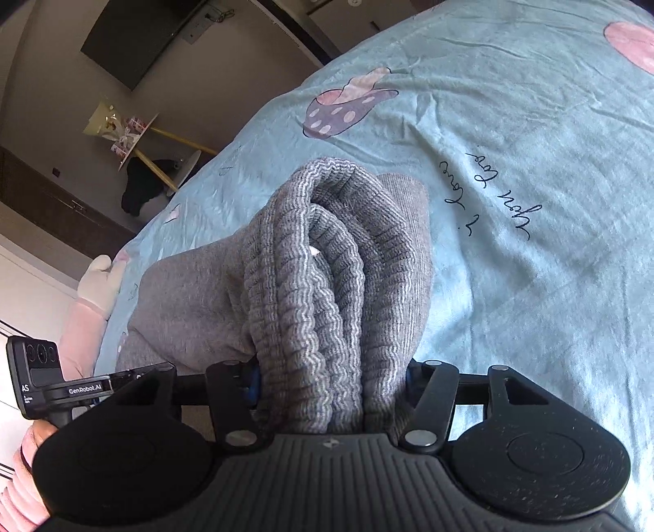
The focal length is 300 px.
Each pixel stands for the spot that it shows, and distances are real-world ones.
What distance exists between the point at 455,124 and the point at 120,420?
10.15 inches

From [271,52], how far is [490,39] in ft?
5.268

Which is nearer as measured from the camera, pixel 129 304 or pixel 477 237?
pixel 477 237

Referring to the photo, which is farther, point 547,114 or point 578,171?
point 547,114

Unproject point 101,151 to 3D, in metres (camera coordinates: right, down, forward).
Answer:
(-1.760, -0.973, 1.710)

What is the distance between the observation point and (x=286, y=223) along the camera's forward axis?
100 mm

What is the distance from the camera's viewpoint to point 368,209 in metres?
0.116

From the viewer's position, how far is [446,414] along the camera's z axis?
0.065 metres

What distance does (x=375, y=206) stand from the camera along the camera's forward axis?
11.5cm

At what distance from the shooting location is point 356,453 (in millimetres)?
53

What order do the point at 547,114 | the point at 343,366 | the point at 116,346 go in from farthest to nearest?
the point at 116,346 > the point at 547,114 > the point at 343,366

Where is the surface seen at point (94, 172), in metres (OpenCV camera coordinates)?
(-1.959, -0.872, 1.856)

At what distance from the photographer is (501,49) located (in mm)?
192

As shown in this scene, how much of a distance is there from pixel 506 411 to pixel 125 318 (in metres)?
0.707

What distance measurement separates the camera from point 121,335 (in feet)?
1.779

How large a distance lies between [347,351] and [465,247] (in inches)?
4.37

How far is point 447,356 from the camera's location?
0.145 m

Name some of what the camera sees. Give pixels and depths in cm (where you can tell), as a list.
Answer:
- small round table (137,138): 143.5 cm
- dark wall screen (135,37)
- bunched ribbed waistband (327,262): 11.2 cm
